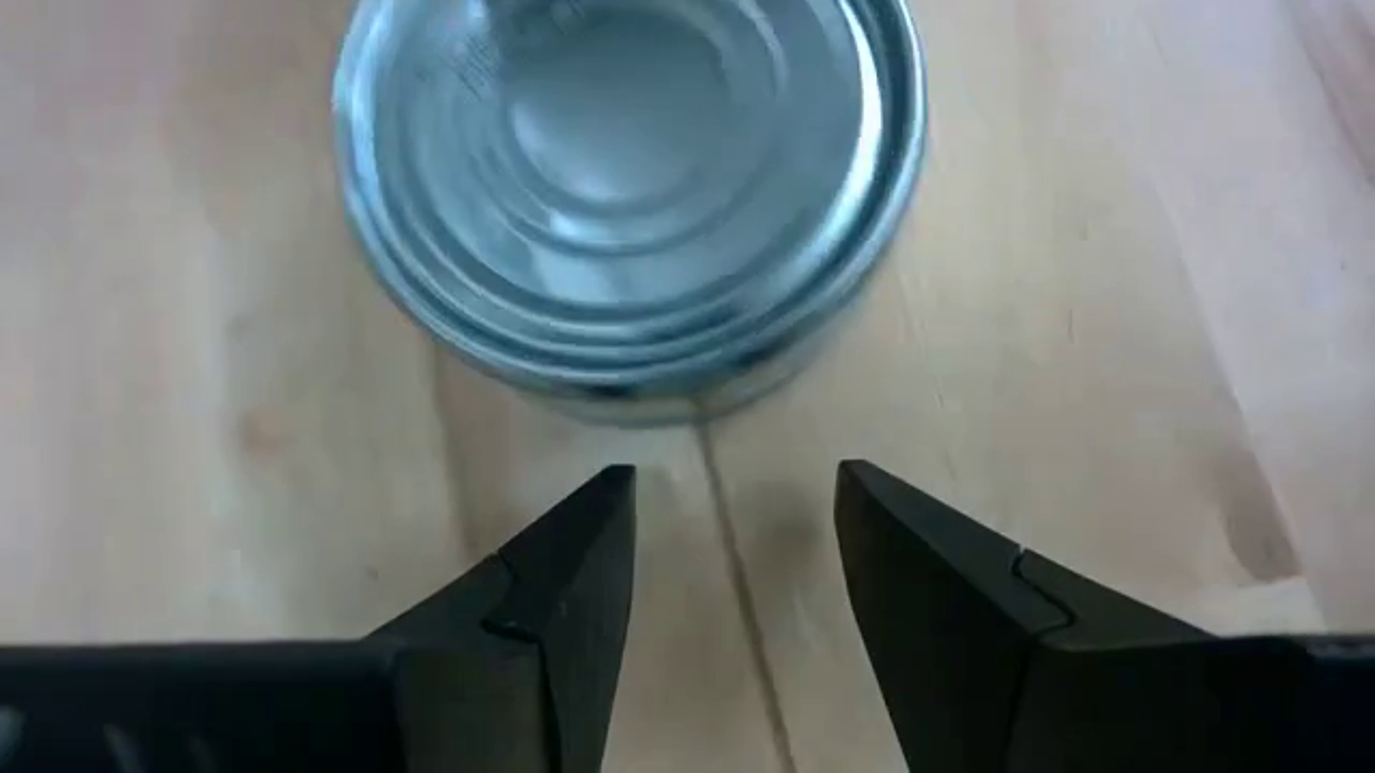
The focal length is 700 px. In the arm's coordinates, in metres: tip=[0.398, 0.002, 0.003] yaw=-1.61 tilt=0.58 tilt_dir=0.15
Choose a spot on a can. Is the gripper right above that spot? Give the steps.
Can: pixel (634, 181)
Where the gripper would land: (755, 505)
Gap right in the image ≈ -0.015 m
Gap up in the image ≈ 0.041 m
Image right, in the arm's axes = (cos(yaw), sin(yaw)) = (cos(-1.61), sin(-1.61)) = (-0.039, -0.999)
Image up, in the arm's axes = (-sin(yaw), cos(yaw)) = (0.999, -0.039)
Move = gap right * image right + gap up * image up = -0.015 * (-0.039, -0.999) + 0.041 * (0.999, -0.039) = (0.042, 0.013) m
New position = tip + move = (0.398, 0.002) + (0.042, 0.013) = (0.440, 0.015) m
Distance to move = sqrt(0.042^2 + 0.013^2) = 0.044 m
Lined up (within 0.02 m)? 0.044 >= 0.02, so no
